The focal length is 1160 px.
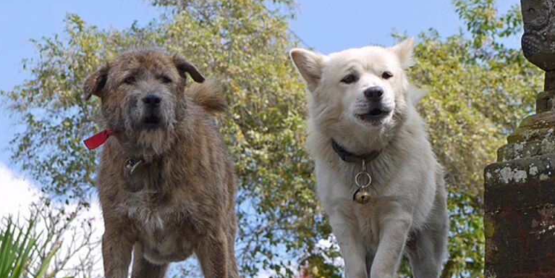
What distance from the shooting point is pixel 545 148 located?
3.72 metres

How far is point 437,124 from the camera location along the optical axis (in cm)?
1616

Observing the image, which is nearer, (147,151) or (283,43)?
(147,151)

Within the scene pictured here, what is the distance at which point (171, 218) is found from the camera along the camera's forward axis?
5845 mm

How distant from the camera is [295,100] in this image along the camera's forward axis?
1662 centimetres

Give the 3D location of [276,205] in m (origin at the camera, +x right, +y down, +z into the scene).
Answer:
(-0.02, 0.93, 16.26)

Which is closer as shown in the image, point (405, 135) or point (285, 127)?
point (405, 135)

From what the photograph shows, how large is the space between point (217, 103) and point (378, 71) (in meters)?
1.65

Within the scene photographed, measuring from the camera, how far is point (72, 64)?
17.5 meters

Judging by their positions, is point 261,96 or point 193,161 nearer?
point 193,161

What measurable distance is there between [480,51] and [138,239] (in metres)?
13.2

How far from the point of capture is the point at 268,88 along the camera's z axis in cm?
1665

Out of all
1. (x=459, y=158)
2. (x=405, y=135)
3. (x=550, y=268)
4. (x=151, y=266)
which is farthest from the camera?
(x=459, y=158)

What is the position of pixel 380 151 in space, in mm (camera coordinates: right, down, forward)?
(469, 58, 5277)

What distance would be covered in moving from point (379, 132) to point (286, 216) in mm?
11251

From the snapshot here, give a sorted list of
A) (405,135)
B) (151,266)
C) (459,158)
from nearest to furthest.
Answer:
(405,135), (151,266), (459,158)

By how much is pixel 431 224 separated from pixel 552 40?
6.89 feet

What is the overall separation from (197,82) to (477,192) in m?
10.2

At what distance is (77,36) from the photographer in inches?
696

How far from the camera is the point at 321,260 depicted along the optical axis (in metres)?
16.4

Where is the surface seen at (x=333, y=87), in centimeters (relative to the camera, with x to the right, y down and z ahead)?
(26, -25, 550)

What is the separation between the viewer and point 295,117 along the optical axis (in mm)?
16105

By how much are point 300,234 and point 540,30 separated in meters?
12.6
